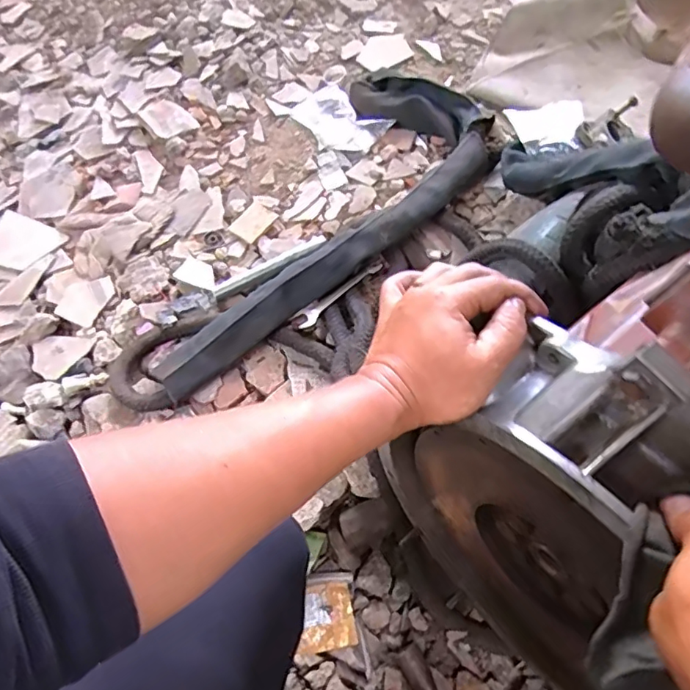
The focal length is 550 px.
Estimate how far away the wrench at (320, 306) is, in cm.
78.0
